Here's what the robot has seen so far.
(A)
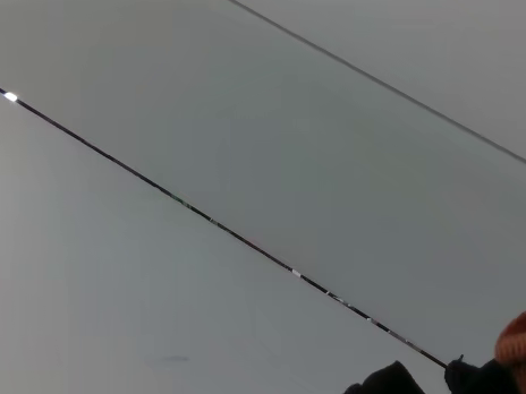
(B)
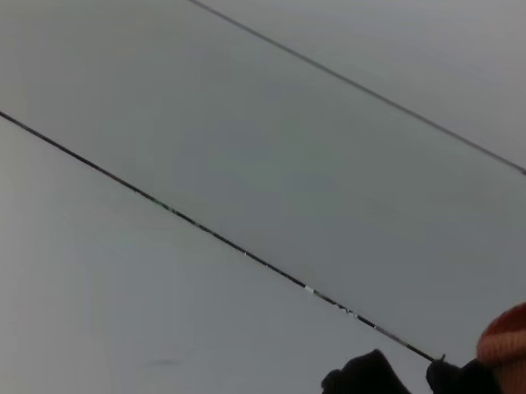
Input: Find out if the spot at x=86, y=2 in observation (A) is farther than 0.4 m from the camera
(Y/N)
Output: Y
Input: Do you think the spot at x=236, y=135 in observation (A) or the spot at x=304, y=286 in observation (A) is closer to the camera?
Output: The spot at x=236, y=135 in observation (A), by the look of it.
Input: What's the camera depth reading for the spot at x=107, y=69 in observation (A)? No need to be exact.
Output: 0.78 m from the camera.
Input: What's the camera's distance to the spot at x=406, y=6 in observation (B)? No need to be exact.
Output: 0.49 m from the camera.
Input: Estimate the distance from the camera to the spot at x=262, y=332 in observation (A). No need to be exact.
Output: Approximately 0.85 m.
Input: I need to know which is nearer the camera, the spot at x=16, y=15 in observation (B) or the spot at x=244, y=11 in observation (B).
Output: That's the spot at x=244, y=11 in observation (B).
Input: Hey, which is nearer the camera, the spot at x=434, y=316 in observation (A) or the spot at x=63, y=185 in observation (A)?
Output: Looks like the spot at x=434, y=316 in observation (A).
